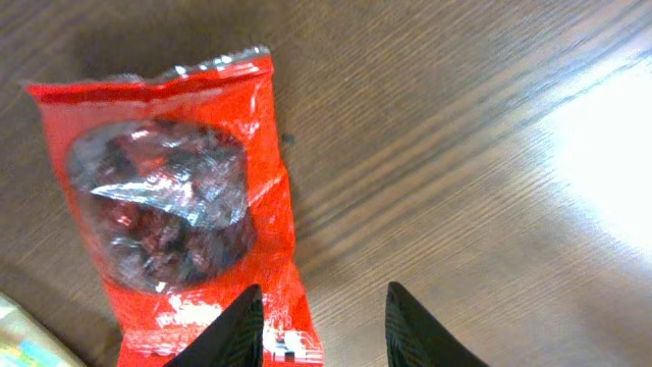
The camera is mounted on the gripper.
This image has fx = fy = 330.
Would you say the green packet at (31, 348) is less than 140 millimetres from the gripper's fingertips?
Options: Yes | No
No
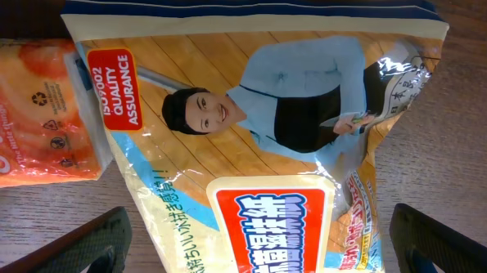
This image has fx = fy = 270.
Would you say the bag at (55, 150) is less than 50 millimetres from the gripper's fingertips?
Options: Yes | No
No
